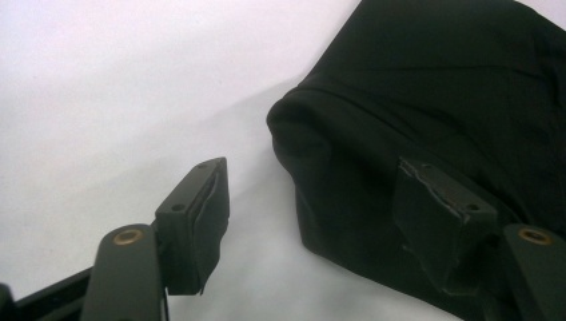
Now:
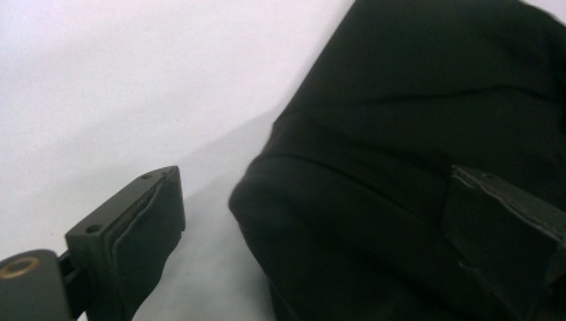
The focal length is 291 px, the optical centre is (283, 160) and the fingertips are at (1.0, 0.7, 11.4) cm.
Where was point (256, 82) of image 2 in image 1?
[283, 55]
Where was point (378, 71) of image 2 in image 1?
[384, 51]
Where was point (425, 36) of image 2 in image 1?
[424, 26]
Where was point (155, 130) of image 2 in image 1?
[203, 87]
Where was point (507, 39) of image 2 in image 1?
[497, 30]
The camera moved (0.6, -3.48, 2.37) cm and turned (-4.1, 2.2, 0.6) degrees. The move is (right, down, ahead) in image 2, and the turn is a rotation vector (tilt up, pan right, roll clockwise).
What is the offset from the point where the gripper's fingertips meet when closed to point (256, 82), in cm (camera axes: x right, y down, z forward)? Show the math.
Same point in image 1: (283, 55)
Lens distortion: small
Corrected for the turn = (283, 55) rotated by (4.1, -2.2, -0.6) degrees = (270, 31)
Parallax in y = 31 - 82 = -51 px
Pixels from centre = 31 - 160 = -129 px
Depth = (focal length * move down - pixels from centre * move ahead) / parallax = (291 * (-3.48) - (-129) * 2.37) / (-51) = (-1012.68 - (-305.73)) / (-51) = -706.95 / (-51) = 13.9 cm
Right of the camera = (x - centre x) * depth / focal length = (256 - 283) * 13.9 / 291 = -1.3 cm
Down from the camera = (y - centre y) * depth / focal length = (82 - 160) * 13.9 / 291 = -3.7 cm
Offset = (right, down, depth) - fingertips = (-1.3, -3.7, 13.9) - (1.0, 0.7, 11.4) = (-2.3, -4.4, 2.5) cm
Between the fingers? no
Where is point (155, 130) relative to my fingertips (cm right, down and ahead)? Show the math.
Same point in image 1: (203, 87)
Lens distortion: small
Corrected for the turn = (203, 87) rotated by (4.1, -2.2, -0.6) degrees = (188, 64)
Parallax in y = 64 - 130 = -66 px
Pixels from centre = 64 - 160 = -96 px
Depth = (focal length * move down - pixels from centre * move ahead) / parallax = (291 * (-3.48) - (-96) * 2.37) / (-66) = (-1012.68 - (-227.52)) / (-66) = -785.16 / (-66) = 11.9 cm
Right of the camera = (x - centre x) * depth / focal length = (155 - 283) * 11.9 / 291 = -5.2 cm
Down from the camera = (y - centre y) * depth / focal length = (130 - 160) * 11.9 / 291 = -1.2 cm
Offset = (right, down, depth) - fingertips = (-5.2, -1.2, 11.9) - (1.0, 0.7, 11.4) = (-6.2, -1.9, 0.5) cm
Between the fingers? no
